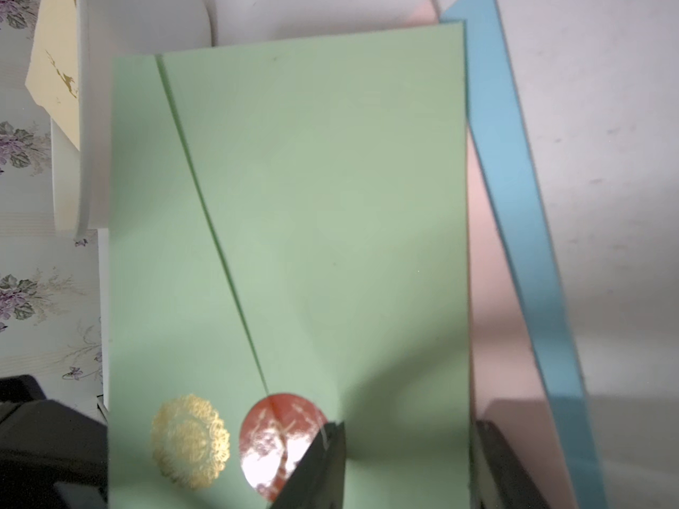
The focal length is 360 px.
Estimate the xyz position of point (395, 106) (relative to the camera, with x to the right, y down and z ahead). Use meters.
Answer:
(0.016, -0.038, 0.095)

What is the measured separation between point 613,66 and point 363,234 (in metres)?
0.07

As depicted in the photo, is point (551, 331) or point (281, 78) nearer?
point (551, 331)

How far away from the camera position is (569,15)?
0.230 feet

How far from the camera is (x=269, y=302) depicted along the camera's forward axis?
0.365 feet

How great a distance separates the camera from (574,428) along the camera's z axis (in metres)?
0.08

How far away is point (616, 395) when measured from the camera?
6.9cm

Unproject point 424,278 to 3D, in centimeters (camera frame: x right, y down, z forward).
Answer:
(2.4, 0.6, 9.5)

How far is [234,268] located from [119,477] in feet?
0.25

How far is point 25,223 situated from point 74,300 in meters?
0.14

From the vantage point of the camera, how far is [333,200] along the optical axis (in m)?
0.10

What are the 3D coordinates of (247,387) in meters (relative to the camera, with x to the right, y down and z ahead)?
(-0.026, 0.037, 0.115)

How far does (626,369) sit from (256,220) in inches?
3.92

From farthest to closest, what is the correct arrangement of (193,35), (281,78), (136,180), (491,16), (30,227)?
1. (30,227)
2. (193,35)
3. (136,180)
4. (281,78)
5. (491,16)

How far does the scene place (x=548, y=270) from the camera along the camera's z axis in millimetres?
78

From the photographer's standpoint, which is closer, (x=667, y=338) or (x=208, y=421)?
(x=667, y=338)

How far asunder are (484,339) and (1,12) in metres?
0.92

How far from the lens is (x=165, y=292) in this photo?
124 mm

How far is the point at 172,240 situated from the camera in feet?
0.40

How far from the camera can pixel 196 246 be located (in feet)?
0.39

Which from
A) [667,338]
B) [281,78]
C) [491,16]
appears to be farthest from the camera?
[281,78]

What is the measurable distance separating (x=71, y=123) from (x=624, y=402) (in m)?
0.41

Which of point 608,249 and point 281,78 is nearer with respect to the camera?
point 608,249
